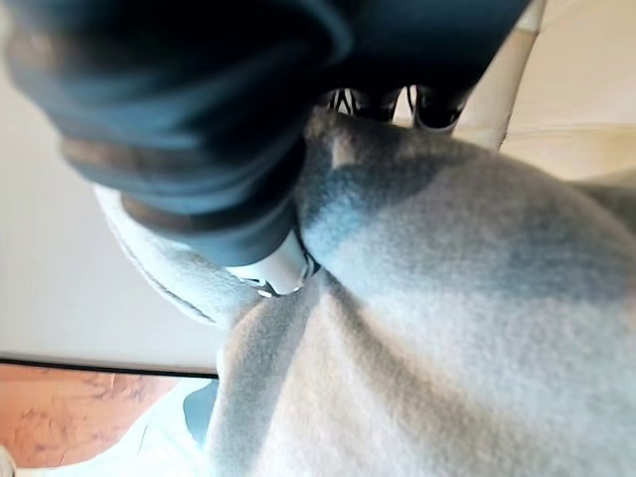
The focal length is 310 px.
Operator: Which lies at a shorter distance from the camera: point (437, 203) or point (282, 372)?
Robot: point (437, 203)
Operator: Point (257, 419): more than 20 cm from the lens or not? Write 1 for yes and 0 for no.
Robot: 0
Operator: Tell me which of point (495, 124) and point (471, 46) sits nearer to the lens.
Robot: point (471, 46)
